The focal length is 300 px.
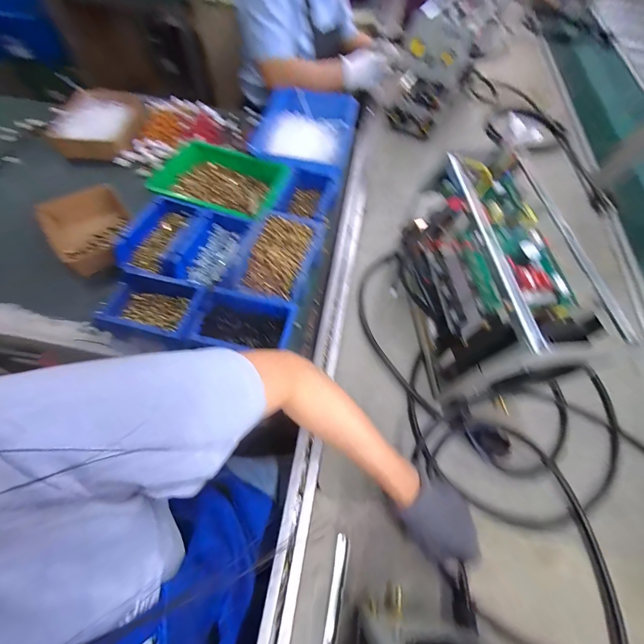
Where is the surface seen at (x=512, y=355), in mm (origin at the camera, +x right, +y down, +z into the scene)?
(214, 37, 332)

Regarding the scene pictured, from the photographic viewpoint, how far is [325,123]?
773 mm

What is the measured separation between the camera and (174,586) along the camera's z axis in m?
0.380

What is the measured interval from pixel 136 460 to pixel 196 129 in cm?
88.5

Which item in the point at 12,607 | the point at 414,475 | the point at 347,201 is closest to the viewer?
the point at 12,607

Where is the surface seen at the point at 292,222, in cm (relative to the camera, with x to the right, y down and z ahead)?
(-5.4, -18.5, 54.8)

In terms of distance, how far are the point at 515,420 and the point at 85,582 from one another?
0.540 meters

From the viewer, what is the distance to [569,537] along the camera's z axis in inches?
16.39

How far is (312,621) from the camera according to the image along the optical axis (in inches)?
14.47

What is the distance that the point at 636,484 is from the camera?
1.505 feet

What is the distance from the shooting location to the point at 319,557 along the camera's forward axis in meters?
0.399

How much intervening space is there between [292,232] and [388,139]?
1.670 feet

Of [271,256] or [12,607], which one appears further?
[271,256]

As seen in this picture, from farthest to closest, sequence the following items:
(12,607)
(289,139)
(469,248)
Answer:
(289,139) → (469,248) → (12,607)

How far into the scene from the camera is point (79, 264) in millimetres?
534

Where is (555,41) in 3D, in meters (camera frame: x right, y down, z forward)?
(1.002, -1.203, 1.268)

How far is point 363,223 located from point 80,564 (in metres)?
0.679

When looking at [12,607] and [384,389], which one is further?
[384,389]

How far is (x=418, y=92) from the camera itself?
0.788 m

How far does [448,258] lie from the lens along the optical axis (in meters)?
0.485

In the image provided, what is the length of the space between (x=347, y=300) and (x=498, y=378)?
1.007ft

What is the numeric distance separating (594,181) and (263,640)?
121.0 centimetres

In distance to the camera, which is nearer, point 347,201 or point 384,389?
point 384,389
